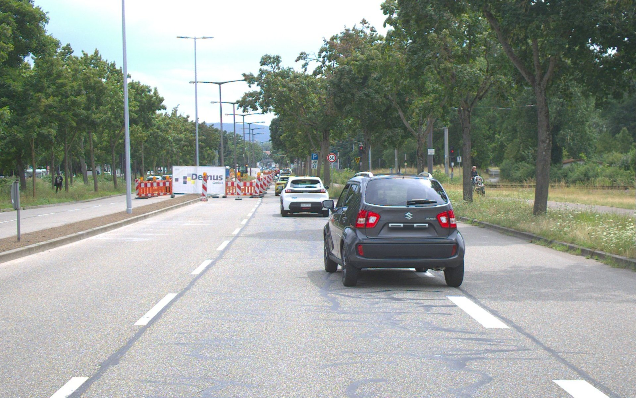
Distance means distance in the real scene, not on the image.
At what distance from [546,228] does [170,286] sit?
14.0m

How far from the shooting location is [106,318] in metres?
12.0

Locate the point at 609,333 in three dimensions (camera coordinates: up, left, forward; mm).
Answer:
(-1372, -2921, 11301)

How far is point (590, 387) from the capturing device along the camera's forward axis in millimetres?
8276

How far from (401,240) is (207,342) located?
15.6 feet

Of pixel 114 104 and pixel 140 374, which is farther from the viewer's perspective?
pixel 114 104

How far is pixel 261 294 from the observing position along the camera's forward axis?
14563 mm

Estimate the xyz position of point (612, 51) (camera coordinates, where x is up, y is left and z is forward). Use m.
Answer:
(4.10, -8.56, 32.73)

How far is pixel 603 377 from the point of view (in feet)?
28.6

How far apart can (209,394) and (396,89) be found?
49.1 m

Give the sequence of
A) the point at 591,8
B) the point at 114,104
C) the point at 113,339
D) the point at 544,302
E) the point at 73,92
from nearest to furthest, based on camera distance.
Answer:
the point at 113,339 → the point at 544,302 → the point at 591,8 → the point at 73,92 → the point at 114,104

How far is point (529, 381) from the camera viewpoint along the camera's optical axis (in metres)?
8.46

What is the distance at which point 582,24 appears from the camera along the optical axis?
97.4 feet

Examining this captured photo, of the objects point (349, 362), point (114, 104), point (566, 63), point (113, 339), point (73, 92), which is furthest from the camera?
point (114, 104)

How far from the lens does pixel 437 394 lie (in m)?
7.98

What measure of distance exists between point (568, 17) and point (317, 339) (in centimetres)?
2045

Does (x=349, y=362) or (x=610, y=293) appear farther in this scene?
(x=610, y=293)

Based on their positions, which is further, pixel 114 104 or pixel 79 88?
pixel 114 104

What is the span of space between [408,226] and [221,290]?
2635mm

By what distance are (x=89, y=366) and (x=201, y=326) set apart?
8.34 ft

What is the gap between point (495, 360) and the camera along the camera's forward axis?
9.60 m

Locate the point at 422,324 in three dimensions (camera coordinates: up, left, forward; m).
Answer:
(-1.32, -1.10, 11.68)

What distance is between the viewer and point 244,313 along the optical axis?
1241 cm
